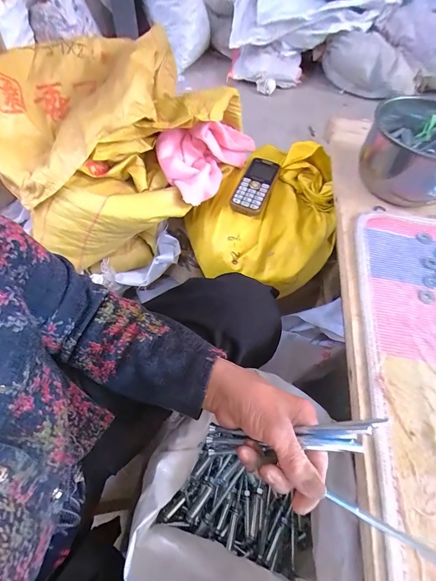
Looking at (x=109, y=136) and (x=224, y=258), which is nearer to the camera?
(x=109, y=136)

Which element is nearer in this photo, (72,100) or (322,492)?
(322,492)

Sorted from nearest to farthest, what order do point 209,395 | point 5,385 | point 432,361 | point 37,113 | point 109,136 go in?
1. point 5,385
2. point 209,395
3. point 432,361
4. point 109,136
5. point 37,113

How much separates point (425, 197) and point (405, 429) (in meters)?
0.338

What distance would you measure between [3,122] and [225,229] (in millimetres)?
391

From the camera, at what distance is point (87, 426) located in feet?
1.115

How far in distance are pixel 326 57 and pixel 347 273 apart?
1818 millimetres

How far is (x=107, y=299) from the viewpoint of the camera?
1.095ft

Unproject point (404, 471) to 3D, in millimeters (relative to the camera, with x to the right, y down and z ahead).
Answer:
(168, 164, 260)

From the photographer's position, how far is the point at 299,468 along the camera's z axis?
0.233 metres

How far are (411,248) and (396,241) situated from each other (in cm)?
2.1

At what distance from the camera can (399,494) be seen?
0.250 metres

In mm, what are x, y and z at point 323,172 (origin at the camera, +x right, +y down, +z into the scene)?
(193, -216, 536)

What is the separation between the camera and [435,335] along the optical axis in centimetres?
33.5

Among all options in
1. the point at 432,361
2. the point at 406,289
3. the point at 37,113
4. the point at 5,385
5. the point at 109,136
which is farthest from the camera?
the point at 37,113

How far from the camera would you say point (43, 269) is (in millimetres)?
273

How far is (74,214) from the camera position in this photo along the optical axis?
46.8 cm

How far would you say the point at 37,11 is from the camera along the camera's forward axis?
52.08 inches

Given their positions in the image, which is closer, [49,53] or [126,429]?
[126,429]

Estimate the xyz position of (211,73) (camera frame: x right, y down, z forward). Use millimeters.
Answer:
(-36, -1103, 1483)

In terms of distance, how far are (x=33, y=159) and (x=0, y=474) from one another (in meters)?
0.462

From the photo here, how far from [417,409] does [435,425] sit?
0.019m

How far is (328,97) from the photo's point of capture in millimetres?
1401
